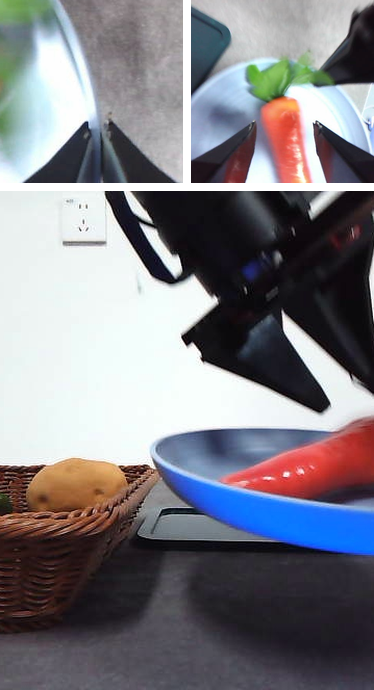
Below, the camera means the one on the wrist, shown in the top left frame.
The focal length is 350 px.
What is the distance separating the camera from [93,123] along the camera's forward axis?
0.122 m

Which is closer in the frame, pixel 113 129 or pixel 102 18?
pixel 113 129

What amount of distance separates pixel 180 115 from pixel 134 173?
11.1 cm

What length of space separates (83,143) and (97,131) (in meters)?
0.011

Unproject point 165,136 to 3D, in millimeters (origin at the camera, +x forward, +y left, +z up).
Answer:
(202, -42, -25)

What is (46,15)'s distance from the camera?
0.511ft

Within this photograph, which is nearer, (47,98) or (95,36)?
(47,98)

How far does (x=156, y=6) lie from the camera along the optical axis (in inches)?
7.88

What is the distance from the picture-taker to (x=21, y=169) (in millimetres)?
170

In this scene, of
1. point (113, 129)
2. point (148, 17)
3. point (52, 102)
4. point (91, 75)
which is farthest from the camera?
point (91, 75)

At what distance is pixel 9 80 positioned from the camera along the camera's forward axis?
17.0 cm

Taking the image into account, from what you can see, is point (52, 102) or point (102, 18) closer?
point (52, 102)

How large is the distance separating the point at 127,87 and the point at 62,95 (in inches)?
2.56

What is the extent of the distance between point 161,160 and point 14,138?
3.32 inches

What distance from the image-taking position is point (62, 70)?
0.514 ft

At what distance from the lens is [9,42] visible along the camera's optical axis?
0.546ft

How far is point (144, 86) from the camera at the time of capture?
8.15 inches

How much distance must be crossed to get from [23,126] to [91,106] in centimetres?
5.7

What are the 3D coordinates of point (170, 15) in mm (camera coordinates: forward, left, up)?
(196, -44, 43)

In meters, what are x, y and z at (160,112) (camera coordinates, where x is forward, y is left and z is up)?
(0.203, -0.039, -0.012)

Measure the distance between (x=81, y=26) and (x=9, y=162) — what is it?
99 mm

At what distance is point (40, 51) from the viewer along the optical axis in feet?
0.529

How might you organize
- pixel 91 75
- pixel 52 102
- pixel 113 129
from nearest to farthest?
pixel 113 129 < pixel 52 102 < pixel 91 75
